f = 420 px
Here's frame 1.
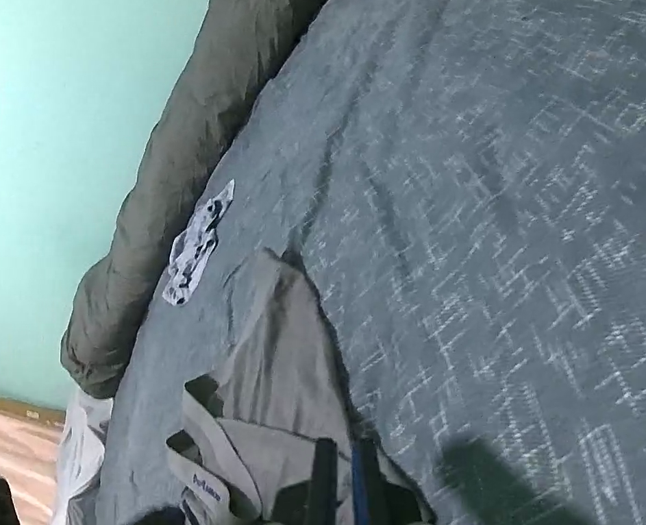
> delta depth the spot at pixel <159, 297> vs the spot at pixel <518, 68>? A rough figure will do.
Approximately 0.78 m.
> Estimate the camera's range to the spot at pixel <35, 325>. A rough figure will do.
Approximately 1.42 m.
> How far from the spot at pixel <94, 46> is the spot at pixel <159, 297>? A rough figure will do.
Approximately 0.70 m.
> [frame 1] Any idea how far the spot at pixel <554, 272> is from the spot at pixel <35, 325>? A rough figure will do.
Approximately 1.81 m.
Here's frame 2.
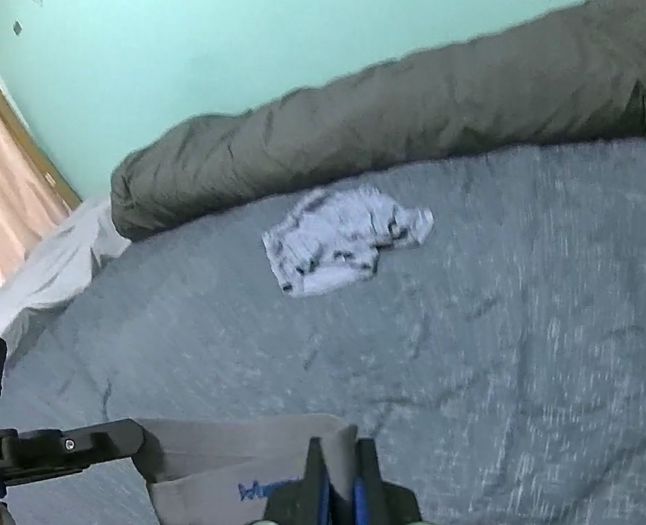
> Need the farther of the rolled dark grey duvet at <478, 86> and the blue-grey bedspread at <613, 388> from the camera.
The rolled dark grey duvet.
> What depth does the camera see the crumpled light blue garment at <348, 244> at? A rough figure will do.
Approximately 0.60 m.
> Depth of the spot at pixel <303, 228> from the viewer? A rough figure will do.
Approximately 0.70 m.
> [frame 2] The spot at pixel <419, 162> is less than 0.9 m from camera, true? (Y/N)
Y.
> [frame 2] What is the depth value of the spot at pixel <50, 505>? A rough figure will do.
Approximately 0.42 m.
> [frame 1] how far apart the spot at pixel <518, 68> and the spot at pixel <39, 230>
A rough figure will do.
Approximately 1.45 m.
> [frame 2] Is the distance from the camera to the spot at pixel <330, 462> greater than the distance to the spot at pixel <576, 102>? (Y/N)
N.
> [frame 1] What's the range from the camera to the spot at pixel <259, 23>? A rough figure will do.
Approximately 0.69 m.
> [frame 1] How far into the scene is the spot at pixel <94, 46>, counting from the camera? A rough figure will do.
Approximately 0.88 m.
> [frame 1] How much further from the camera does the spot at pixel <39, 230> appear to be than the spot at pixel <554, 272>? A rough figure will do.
Approximately 1.07 m.
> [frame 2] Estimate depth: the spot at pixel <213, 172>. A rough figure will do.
Approximately 0.96 m.
